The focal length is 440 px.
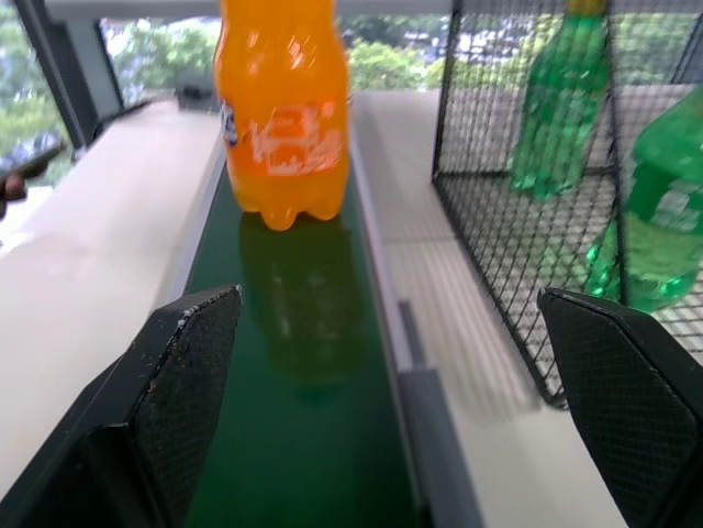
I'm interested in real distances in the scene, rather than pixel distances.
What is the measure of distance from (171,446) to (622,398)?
7.2cm

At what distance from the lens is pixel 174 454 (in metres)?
0.066

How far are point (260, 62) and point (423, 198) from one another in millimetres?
221

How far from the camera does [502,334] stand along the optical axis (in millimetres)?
256

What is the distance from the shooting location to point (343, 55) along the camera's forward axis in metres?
0.203

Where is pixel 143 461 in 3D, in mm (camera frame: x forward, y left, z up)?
(58, 28, -26)

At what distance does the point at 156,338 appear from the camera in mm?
69

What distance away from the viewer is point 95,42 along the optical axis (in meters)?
0.863

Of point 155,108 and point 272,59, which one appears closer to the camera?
point 272,59

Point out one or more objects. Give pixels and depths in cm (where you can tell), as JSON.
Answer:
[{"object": "belt", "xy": [297, 374]}, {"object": "bottle", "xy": [282, 122], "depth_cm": 19.9}]

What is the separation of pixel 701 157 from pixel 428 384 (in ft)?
0.623

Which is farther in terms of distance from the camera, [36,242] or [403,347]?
[36,242]

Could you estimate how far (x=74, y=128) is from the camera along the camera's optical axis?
2.829 ft

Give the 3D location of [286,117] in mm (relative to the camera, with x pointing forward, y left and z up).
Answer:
(198, 30, 68)

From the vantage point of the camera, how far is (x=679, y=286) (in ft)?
0.857

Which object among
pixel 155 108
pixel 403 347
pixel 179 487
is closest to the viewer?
pixel 179 487

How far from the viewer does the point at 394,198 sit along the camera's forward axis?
1.238ft

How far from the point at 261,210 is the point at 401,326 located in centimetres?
10.0
